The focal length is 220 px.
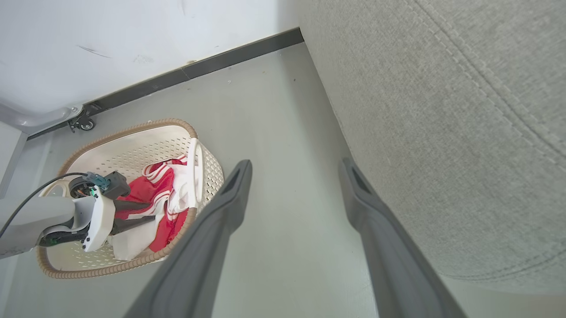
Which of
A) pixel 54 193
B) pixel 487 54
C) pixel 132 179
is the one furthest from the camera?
pixel 132 179

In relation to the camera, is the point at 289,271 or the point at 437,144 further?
the point at 289,271

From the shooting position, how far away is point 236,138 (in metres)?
0.529

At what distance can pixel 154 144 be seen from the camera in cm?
42.4

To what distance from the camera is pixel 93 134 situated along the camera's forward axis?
2.071ft

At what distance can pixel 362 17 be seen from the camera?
0.183 meters

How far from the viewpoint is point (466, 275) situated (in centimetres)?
17.0

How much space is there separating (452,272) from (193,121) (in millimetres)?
586

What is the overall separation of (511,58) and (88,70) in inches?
30.71

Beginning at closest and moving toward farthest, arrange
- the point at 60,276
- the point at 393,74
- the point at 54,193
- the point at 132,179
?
1. the point at 393,74
2. the point at 60,276
3. the point at 54,193
4. the point at 132,179

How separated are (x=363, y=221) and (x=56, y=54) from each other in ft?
2.451

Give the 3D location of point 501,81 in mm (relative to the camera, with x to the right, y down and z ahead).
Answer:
(112, -38, 107)

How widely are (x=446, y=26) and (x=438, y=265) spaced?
7.62 inches

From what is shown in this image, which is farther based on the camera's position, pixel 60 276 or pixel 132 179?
pixel 132 179

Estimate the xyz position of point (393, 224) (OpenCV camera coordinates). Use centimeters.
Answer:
(3.5, 2.2, 6.9)

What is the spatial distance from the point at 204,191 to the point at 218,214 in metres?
0.275

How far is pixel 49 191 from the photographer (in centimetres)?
35.7

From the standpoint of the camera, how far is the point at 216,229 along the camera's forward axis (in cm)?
7.1

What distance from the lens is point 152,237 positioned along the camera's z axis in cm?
40.1

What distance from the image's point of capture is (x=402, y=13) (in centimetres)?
14.9

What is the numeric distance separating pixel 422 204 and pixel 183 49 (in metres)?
0.621

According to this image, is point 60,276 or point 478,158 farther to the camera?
point 60,276

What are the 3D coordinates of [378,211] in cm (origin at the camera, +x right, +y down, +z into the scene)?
(3.2, 1.9, 7.3)
